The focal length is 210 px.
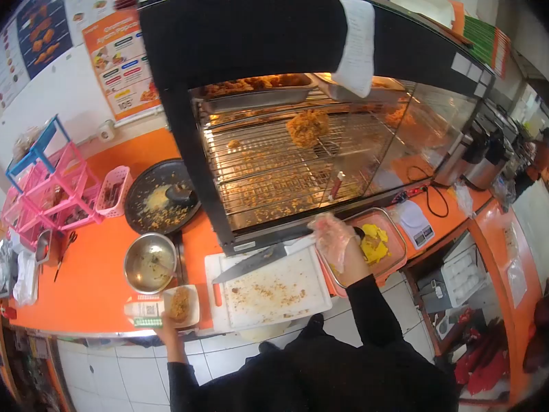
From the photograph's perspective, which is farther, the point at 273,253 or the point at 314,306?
the point at 273,253

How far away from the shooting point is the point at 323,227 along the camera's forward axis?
472mm

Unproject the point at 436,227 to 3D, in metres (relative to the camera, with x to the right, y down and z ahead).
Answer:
(0.729, 0.099, 0.736)

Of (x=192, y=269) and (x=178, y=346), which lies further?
(x=192, y=269)

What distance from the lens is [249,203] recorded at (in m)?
0.599

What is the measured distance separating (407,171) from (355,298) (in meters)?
0.694

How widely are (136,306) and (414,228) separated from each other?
982 mm

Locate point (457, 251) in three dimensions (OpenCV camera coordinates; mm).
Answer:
(1266, 314, 1019)

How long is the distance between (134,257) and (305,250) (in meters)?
0.586

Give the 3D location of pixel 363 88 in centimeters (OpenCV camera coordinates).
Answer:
(11.5, -15.0, 22.3)

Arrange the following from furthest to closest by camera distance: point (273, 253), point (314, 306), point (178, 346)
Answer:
point (273, 253)
point (314, 306)
point (178, 346)

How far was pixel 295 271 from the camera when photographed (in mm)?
618

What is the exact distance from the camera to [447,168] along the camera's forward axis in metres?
0.742

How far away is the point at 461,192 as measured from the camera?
2.551ft

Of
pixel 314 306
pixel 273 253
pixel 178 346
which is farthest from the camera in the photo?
pixel 273 253

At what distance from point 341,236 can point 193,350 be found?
4.398 ft

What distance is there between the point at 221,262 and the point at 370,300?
1.427ft

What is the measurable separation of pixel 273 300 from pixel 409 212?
600 millimetres

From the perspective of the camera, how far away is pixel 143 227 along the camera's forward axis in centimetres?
63.5

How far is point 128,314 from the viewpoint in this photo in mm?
442

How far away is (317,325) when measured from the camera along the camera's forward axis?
1.244m

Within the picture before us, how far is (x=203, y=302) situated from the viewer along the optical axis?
1.830 feet
